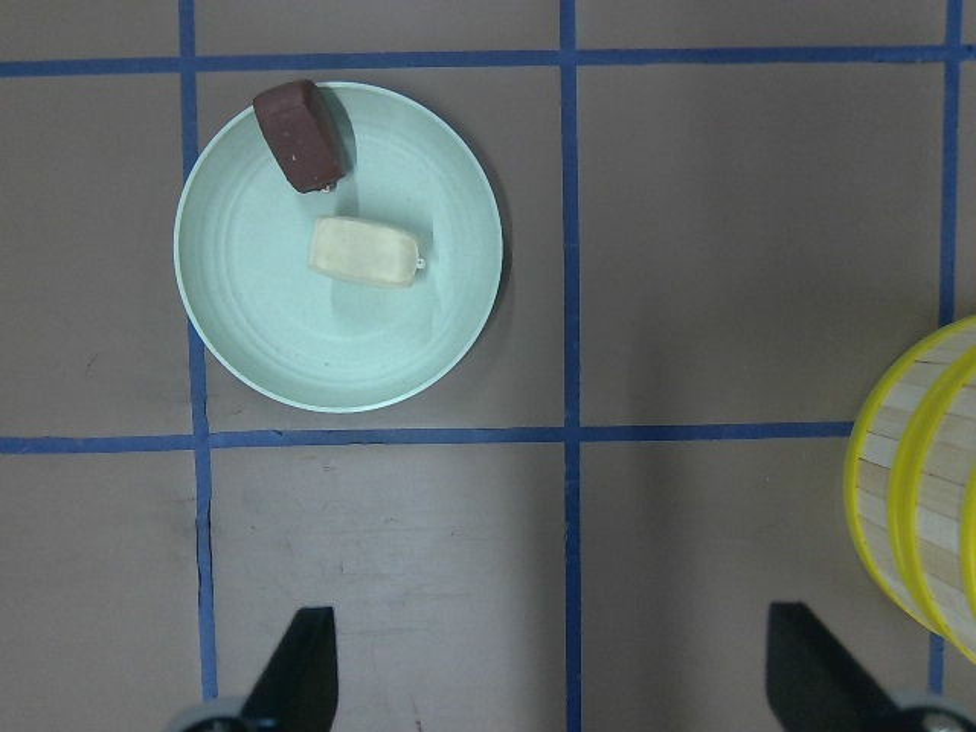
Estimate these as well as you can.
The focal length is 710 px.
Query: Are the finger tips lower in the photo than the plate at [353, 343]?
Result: yes
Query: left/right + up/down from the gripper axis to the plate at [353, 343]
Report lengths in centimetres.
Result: 10.4 centimetres left, 4.0 centimetres up
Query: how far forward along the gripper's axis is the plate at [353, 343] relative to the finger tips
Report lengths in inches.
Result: 11.8 inches
